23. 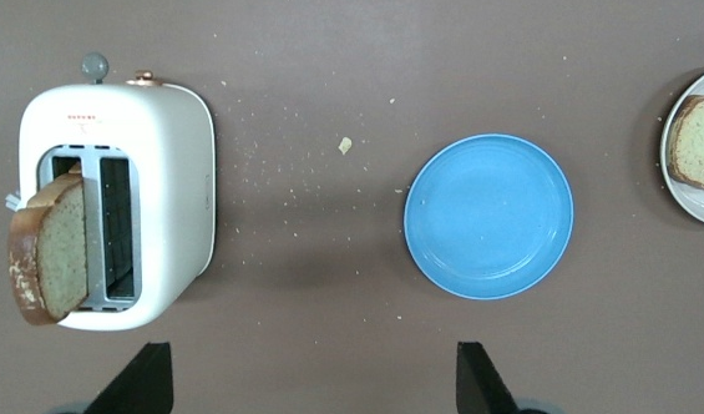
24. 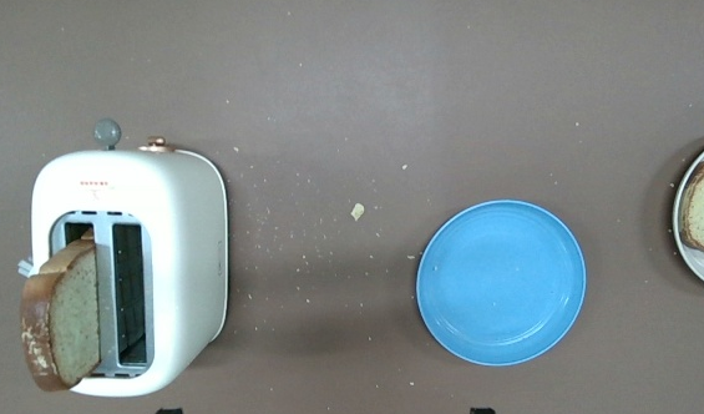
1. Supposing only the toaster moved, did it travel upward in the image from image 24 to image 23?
yes
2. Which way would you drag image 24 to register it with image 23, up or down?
up
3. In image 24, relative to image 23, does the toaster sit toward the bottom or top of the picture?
bottom
